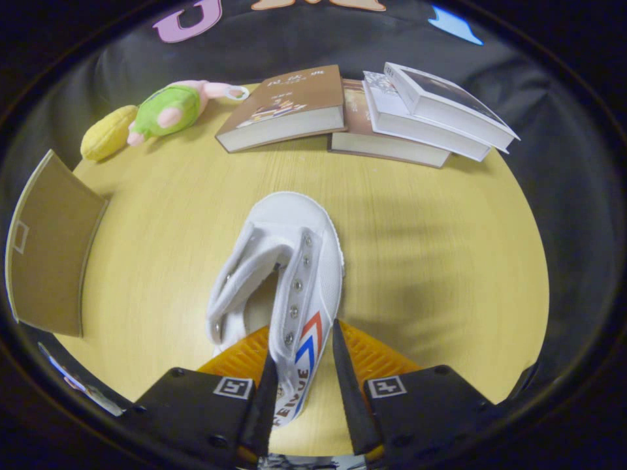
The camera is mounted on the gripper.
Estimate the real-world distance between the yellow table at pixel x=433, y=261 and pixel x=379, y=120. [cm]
Approximately 19.0 centimetres
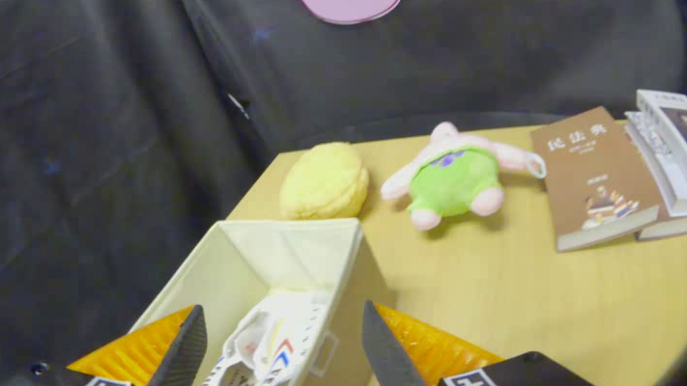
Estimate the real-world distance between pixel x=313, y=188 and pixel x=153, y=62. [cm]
Approximately 68.5 centimetres
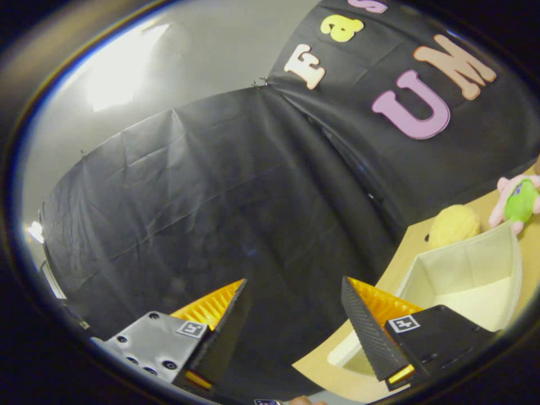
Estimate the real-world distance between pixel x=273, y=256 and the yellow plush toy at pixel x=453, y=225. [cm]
Approximately 62.4 centimetres
